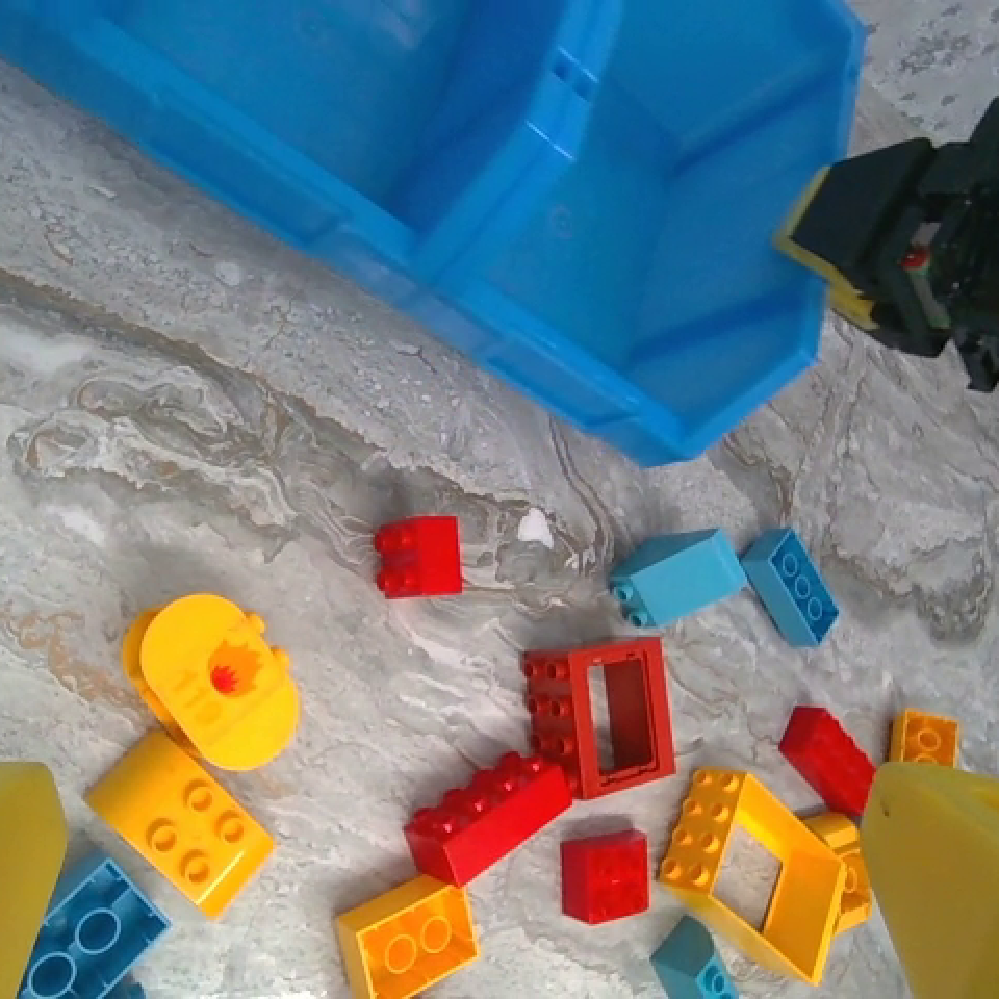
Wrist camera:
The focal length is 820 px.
Should an alarm that triggers when the red frame lego located at 635,664 is left of the gripper in the camera view stay silent?
[a] no
[b] yes
[b] yes
Should an alarm that triggers when the small blue brick located at 783,573 is right of the gripper in the camera view stay silent?
[a] yes
[b] no
[b] no
To push the red frame lego located at 635,664 away from the gripper, which side of it should your hand go on, right or left, as seen from the camera?
[a] left
[b] right
[a] left
